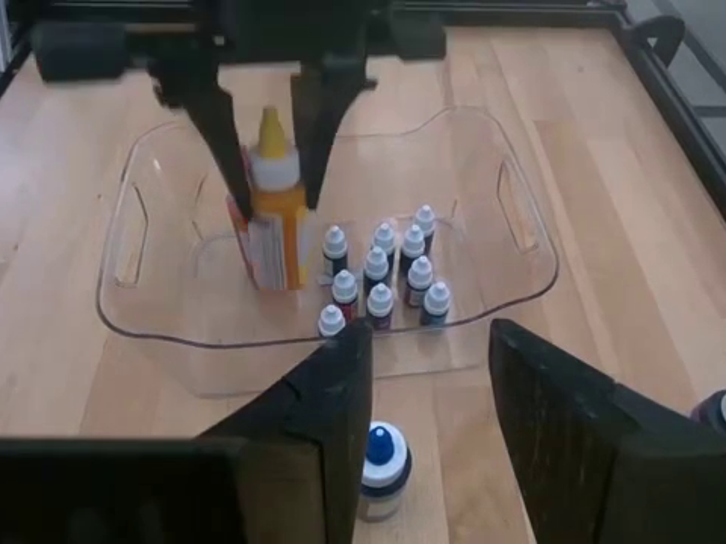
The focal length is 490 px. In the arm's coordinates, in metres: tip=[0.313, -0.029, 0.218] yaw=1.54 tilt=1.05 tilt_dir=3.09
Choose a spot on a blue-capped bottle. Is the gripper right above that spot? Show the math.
Blue-capped bottle: at (381, 457)
Spot straight below the gripper: below the picture
Error right in the picture ≈ -0.005 m
Error up in the picture ≈ 0.026 m
Picture right, in the arm's axes = (cos(yaw), sin(yaw)) = (cos(1.54), sin(1.54)) = (0.031, 1.000)
Picture up, in the arm's axes = (-sin(yaw), cos(yaw)) = (-1.000, 0.031)
Move = error right × picture right + error up × picture up = -0.005 × (0.031, 1.000) + 0.026 × (-1.000, 0.031) = (-0.026, -0.004) m
Target = tip + move = (0.313, -0.029) + (-0.026, -0.004) = (0.287, -0.033) m
Distance to move = √((-0.026)² + (-0.004)²) = 0.026 m
Lined up (within 0.02 m)? 0.026 ≥ 0.02, so no
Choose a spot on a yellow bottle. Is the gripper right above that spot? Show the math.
Yellow bottle: at (280, 212)
Spot straight below the gripper: below the picture
Error right in the picture ≈ -0.065 m
Error up in the picture ≈ 0.149 m
Picture right, in the arm's axes = (cos(yaw), sin(yaw)) = (cos(1.54), sin(1.54)) = (0.031, 1.000)
Picture up, in the arm's axes = (-sin(yaw), cos(yaw)) = (-1.000, 0.031)
Move = error right × picture right + error up × picture up = -0.065 × (0.031, 1.000) + 0.149 × (-1.000, 0.031) = (-0.151, -0.060) m
Target = tip + move = (0.313, -0.029) + (-0.151, -0.060) = (0.162, -0.089) m
Distance to move = √((-0.151)² + (-0.060)²) = 0.162 m
Lined up (within 0.02 m)? 0.162 ≥ 0.02, so no
